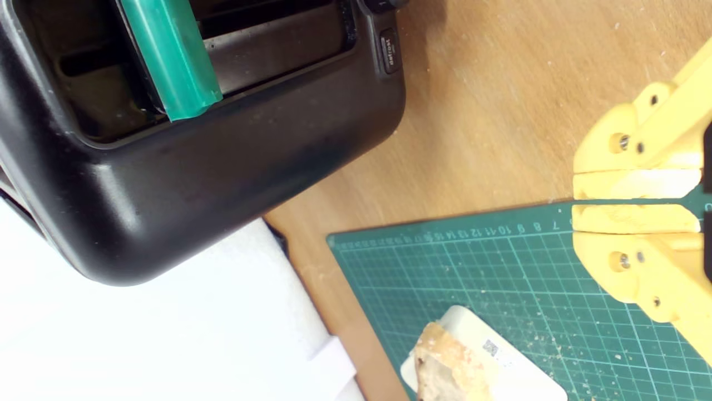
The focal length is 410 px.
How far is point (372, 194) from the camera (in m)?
0.462
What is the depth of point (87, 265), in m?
0.199
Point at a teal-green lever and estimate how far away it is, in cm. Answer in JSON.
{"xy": [162, 18], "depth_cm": 16.1}
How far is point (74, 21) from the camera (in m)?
0.160
